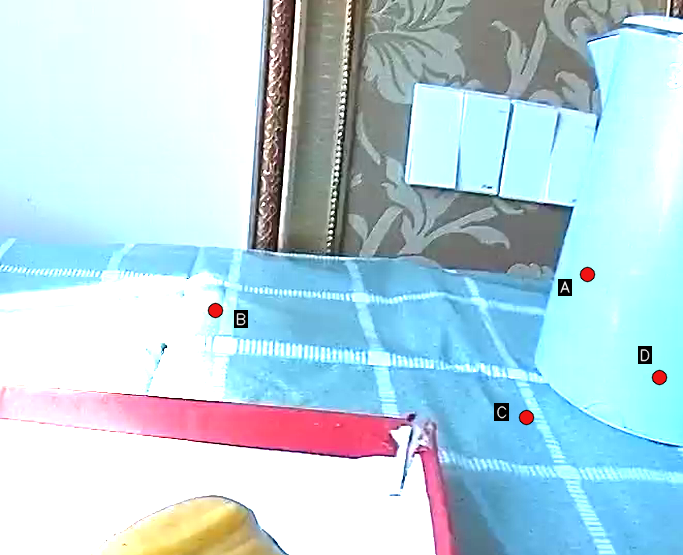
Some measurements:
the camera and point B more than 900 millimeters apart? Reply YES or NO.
NO

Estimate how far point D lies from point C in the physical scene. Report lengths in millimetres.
84

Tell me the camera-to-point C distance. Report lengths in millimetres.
422

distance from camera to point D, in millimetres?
418

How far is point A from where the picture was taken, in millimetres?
450

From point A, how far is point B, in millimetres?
237

